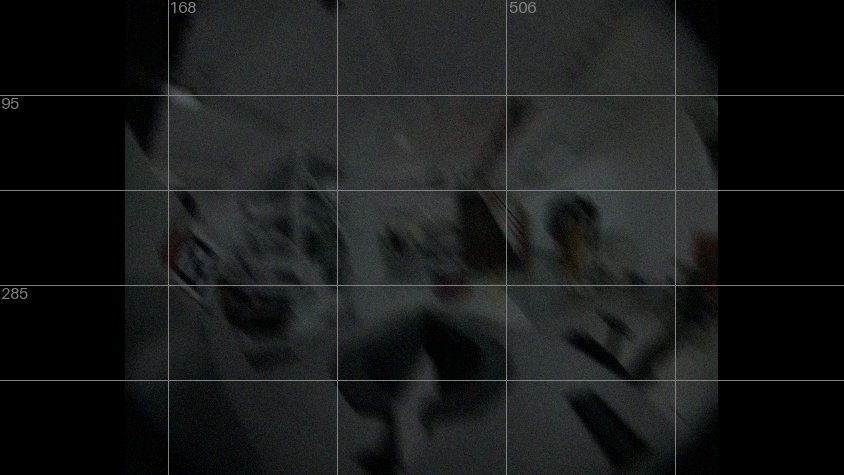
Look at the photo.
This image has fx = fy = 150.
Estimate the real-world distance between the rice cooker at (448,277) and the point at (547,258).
They're about 4.04 m apart.

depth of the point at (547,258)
Close to 3.20 m.

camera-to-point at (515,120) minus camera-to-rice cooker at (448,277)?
by 1.69 m

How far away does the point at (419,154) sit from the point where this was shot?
The depth is 6.17 m.

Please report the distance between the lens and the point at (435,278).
About 0.80 m from the camera.

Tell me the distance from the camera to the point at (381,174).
Depth: 6.55 m.

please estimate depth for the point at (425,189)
It's roughly 6.46 m from the lens.

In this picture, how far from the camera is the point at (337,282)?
The depth is 3.02 m.

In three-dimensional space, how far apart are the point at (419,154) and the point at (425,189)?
approx 1.61 m

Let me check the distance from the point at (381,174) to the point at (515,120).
About 5.72 m apart.

